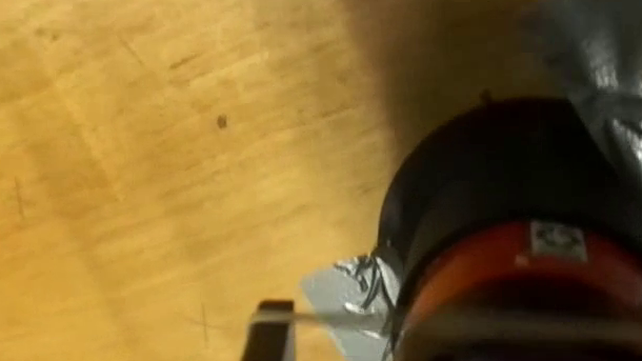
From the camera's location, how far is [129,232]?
11.94 inches

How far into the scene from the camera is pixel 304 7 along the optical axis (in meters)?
0.258

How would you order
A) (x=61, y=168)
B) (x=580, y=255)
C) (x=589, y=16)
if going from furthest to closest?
1. (x=61, y=168)
2. (x=589, y=16)
3. (x=580, y=255)

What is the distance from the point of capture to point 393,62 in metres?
0.258

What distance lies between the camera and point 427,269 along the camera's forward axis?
208 millimetres

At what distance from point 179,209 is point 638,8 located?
0.174 metres

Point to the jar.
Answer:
(534, 264)

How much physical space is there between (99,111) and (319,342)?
0.121m

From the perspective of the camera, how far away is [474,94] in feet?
0.839

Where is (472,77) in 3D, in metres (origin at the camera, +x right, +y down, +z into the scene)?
(0.050, -0.034, 0.254)

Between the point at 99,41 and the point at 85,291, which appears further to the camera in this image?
the point at 85,291

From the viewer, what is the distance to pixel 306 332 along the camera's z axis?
302 mm

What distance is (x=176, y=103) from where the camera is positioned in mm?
280

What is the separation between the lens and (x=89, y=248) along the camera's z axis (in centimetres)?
31.0

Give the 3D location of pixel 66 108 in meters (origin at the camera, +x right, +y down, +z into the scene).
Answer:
(-0.093, -0.026, 0.290)

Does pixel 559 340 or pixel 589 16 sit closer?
pixel 559 340

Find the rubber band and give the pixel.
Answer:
(543, 325)

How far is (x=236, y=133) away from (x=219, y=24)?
0.125 feet

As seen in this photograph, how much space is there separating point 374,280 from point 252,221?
5.1cm
